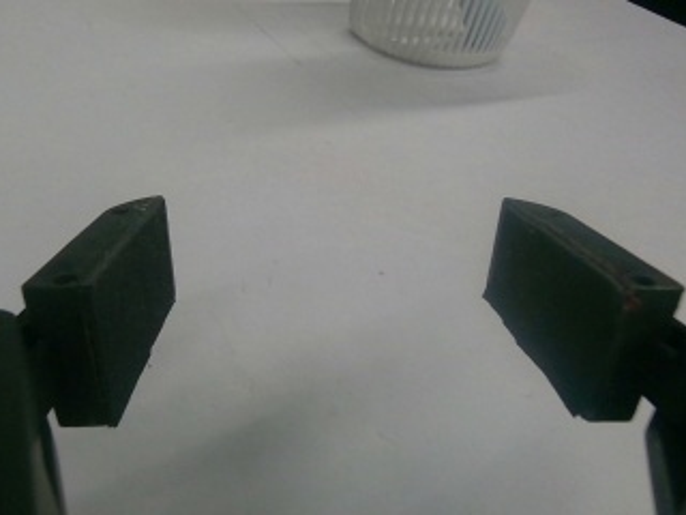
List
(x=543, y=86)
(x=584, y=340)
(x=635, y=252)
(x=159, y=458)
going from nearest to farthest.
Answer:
(x=584, y=340) < (x=159, y=458) < (x=635, y=252) < (x=543, y=86)

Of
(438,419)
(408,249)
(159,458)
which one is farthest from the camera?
(408,249)

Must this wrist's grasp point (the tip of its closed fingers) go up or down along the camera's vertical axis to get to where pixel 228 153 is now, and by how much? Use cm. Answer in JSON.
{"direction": "up", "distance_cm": 4.3}

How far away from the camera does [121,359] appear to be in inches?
3.08

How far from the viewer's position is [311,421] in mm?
127

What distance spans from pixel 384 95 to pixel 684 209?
176mm

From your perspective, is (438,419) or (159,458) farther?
(438,419)

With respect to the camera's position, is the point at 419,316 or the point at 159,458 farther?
the point at 419,316

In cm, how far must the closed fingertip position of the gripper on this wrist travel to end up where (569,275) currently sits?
4.9

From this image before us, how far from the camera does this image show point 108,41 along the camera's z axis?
263mm

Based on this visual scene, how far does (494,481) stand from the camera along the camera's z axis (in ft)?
0.42

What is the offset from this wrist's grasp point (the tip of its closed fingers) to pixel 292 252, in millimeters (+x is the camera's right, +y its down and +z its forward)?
(-16, 3, 64)

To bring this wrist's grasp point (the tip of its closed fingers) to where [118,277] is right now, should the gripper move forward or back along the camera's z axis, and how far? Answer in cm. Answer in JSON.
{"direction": "back", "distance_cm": 2.9}

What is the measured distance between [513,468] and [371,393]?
0.141 ft

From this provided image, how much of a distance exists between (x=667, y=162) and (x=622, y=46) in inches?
9.53

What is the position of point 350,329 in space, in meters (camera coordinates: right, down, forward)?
(0.002, 0.023, 0.153)

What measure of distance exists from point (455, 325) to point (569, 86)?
0.28m

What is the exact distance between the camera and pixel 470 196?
8.87 inches

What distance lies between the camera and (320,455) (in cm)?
12.0

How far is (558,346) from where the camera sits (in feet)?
0.29

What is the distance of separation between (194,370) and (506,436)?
0.09 m

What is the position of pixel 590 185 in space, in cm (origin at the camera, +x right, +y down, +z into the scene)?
(13.2, -3.8, 25.8)

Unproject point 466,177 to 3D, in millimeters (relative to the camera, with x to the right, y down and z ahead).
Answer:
(61, -40, 237)

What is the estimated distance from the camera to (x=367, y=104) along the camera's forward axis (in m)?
0.27

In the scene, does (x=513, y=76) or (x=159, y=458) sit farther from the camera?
(x=513, y=76)

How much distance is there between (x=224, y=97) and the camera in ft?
0.80

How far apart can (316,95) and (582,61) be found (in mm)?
277
